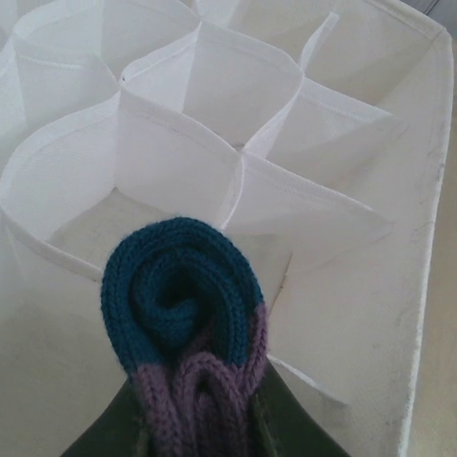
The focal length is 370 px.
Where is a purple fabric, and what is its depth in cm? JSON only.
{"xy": [194, 402], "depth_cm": 6.1}
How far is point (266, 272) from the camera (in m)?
0.222
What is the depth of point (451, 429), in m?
0.213
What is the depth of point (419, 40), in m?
0.226
